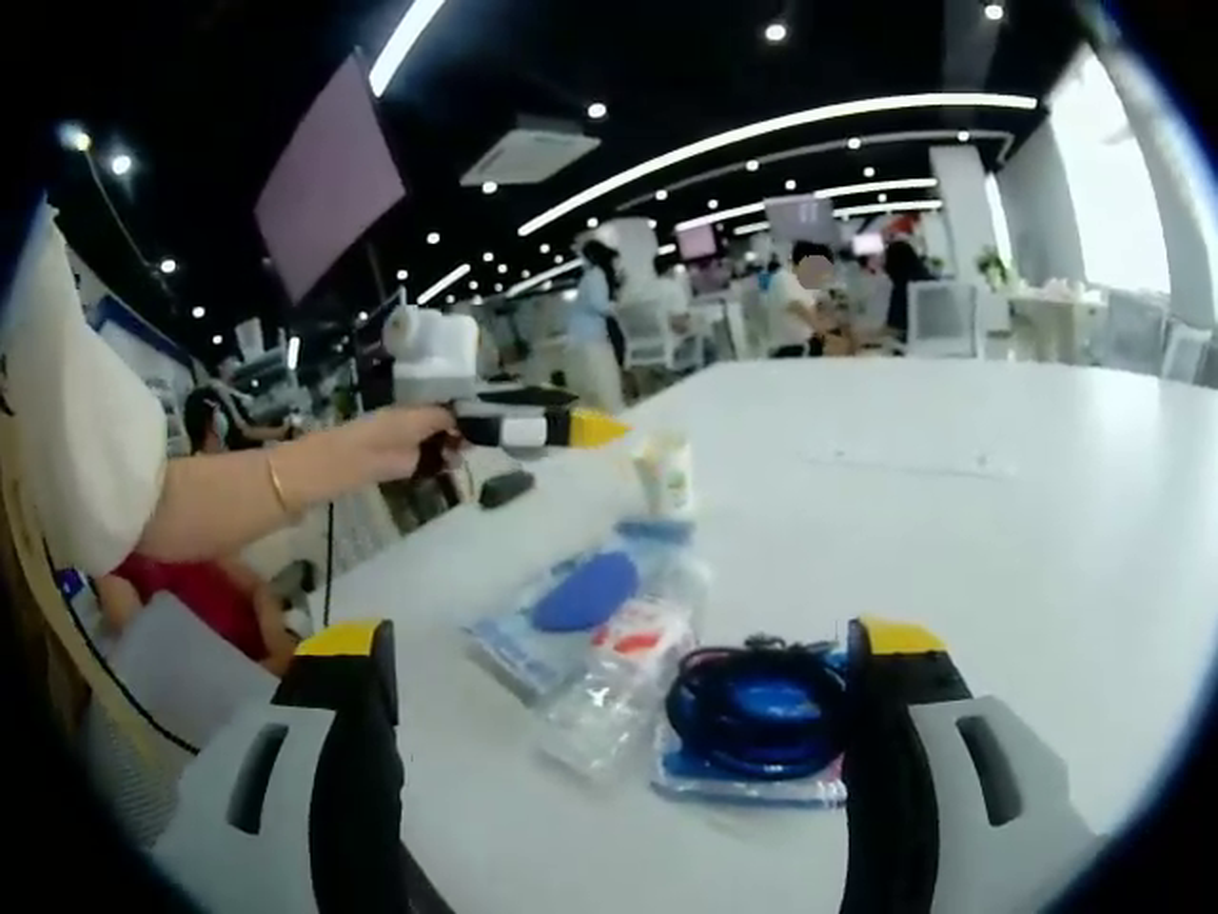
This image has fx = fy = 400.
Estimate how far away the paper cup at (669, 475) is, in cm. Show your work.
True size: about 5.6 cm
Edges: (641, 477), (692, 475)
Size in pixels = sqrt((692 - 641)^2 + (477 - 475)^2) = 51 px
Distance from the camera = focal length * true size / size in pixels = 400 * 5.6 / 51 = 43.9 cm
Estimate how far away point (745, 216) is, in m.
4.690
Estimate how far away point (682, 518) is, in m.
0.440
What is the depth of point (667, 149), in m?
3.348
